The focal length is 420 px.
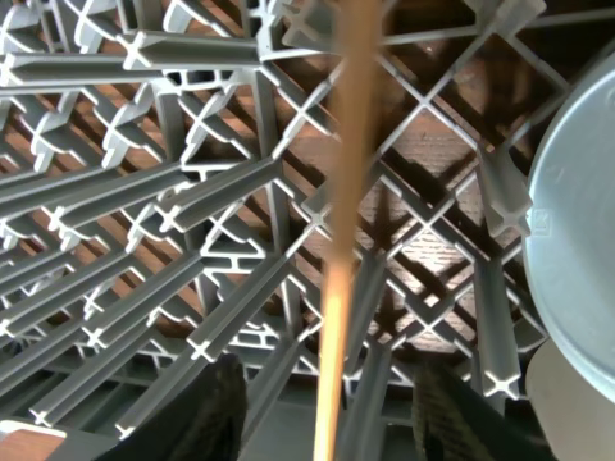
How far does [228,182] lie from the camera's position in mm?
169

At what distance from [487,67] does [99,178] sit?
0.21 meters

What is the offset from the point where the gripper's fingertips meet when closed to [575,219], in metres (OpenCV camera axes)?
(0.075, -0.037, 0.021)

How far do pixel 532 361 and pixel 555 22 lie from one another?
144mm

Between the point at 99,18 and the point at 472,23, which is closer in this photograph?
the point at 472,23

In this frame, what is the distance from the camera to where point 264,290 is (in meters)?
0.20

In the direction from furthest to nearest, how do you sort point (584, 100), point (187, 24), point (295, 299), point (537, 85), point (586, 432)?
point (295, 299) → point (187, 24) → point (537, 85) → point (586, 432) → point (584, 100)

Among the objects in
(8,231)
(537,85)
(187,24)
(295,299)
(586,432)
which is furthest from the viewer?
(8,231)

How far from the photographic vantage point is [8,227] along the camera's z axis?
0.899ft

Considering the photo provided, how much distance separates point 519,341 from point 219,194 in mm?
152

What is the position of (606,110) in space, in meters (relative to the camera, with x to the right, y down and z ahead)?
(0.079, -0.032, 0.106)

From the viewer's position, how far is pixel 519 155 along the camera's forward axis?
17.5 cm

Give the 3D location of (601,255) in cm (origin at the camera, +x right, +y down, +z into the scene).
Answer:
(7.9, 0.7, 10.7)

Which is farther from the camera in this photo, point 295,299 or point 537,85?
point 295,299

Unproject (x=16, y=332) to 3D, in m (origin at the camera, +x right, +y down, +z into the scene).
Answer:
(-0.135, 0.047, 0.197)

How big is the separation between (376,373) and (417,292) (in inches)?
1.86

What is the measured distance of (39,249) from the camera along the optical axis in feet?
1.04

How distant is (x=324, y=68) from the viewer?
0.19 meters

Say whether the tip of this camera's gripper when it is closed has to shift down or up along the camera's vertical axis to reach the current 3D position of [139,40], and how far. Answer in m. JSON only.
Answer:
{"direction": "up", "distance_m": 0.090}

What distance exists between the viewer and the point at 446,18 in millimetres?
167

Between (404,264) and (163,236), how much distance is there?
0.14 m

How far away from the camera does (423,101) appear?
0.540ft

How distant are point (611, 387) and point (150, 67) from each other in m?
0.16

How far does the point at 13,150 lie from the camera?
0.27 meters

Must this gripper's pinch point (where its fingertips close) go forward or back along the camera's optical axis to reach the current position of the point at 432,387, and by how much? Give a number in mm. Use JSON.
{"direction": "back", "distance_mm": 17}

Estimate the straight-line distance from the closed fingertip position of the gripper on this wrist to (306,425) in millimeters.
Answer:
174
